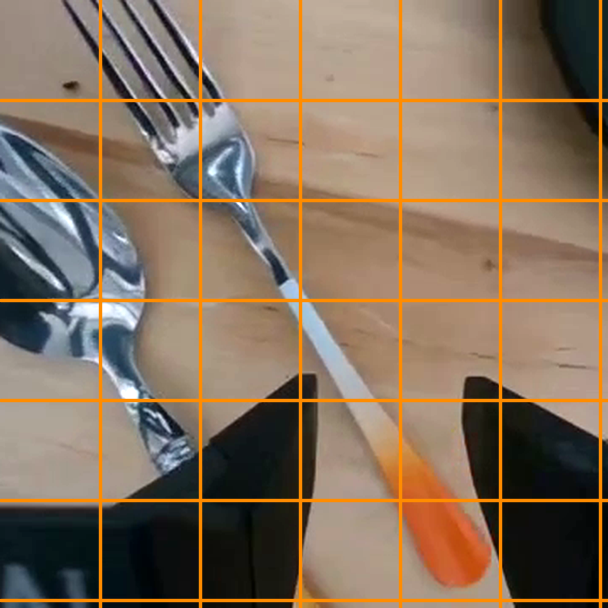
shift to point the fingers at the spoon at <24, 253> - left: 82 mm; up: 26 mm
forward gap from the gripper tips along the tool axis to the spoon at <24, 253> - 21 mm
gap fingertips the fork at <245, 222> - 58 mm
